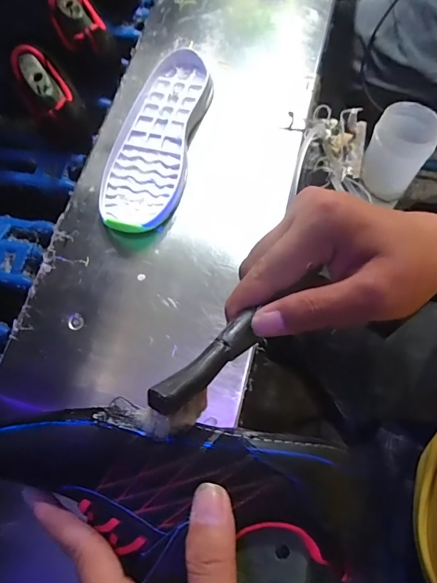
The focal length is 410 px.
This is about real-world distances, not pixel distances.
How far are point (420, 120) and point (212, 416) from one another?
42.7cm

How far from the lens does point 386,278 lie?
0.681 feet

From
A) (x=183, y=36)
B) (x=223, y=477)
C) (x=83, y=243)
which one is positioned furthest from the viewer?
(x=183, y=36)

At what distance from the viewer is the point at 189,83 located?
1.688ft

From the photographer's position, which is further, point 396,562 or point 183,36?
point 183,36

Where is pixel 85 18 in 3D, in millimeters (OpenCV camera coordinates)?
(-164, -329, 534)

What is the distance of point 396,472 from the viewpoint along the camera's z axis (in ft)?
1.286

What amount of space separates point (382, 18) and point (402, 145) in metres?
0.352

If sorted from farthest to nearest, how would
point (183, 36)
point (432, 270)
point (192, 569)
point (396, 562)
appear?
point (183, 36), point (396, 562), point (432, 270), point (192, 569)

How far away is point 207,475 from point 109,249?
0.297 metres

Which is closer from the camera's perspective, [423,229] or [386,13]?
[423,229]

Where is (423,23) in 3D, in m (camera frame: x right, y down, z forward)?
(0.321, -0.416, 0.702)

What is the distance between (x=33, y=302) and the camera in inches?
16.55

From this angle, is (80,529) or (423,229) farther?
(423,229)

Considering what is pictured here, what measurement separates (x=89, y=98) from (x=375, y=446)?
1.813ft

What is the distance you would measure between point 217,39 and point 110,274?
1.174ft

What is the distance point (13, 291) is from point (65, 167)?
0.173 metres

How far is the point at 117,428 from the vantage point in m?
0.195

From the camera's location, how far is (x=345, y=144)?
1.746 ft

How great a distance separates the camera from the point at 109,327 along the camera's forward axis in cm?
40.1

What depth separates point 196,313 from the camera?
39.8 centimetres

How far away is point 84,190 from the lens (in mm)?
479

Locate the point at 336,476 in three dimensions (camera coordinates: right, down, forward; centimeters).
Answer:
(11.7, 18.6, 40.1)
